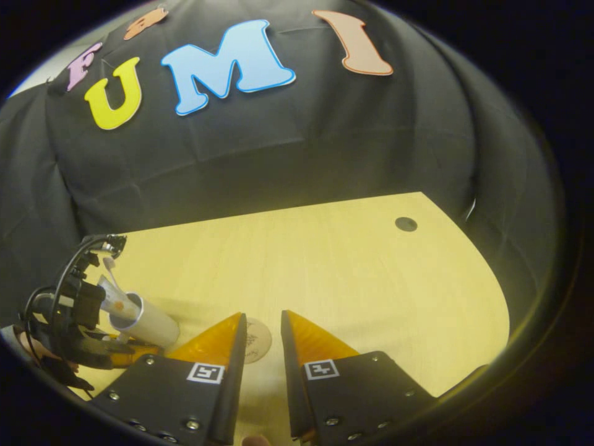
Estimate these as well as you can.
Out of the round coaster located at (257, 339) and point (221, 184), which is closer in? the round coaster located at (257, 339)
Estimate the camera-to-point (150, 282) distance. 13.3 inches
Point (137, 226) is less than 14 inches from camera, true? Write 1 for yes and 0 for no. 0
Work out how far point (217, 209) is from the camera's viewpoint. 24.2 inches
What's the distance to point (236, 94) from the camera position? 16.0 inches
